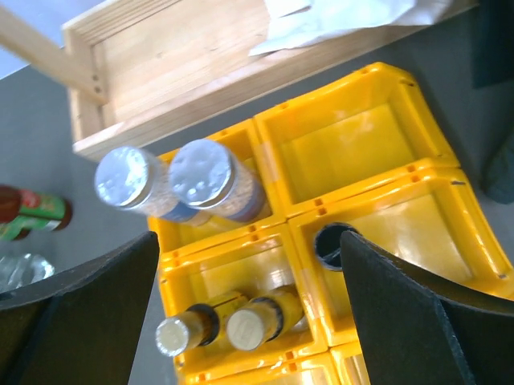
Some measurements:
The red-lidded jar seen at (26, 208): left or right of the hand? Left
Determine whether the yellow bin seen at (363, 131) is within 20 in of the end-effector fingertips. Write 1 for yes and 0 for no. 1
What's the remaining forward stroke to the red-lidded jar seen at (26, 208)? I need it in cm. 16.9 cm
